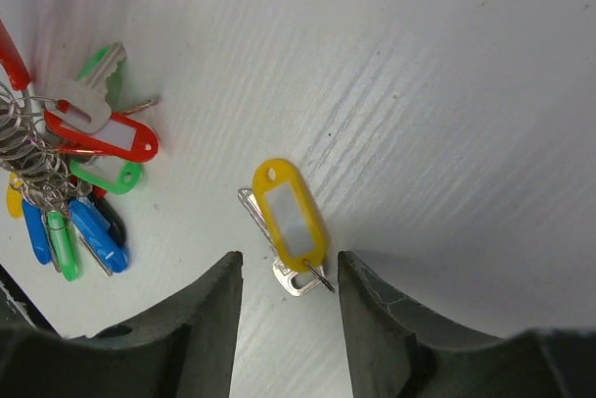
**Question:** If a scanner swept across the photo starting from its right edge, which would it reach first, the yellow tag at (287, 214) or the red strap at (1, 36)?
**Answer:** The yellow tag

**Question:** If a horizontal line swept down the image from its top edge, which would it touch first, the yellow tag at (287, 214) or the red strap at (1, 36)?
**Answer:** The red strap

**Question:** If a divider is placed between the yellow tag at (287, 214) and the red strap at (1, 36), on which side of it in the image does the yellow tag at (287, 214) end up, left or right?
**Answer:** Right

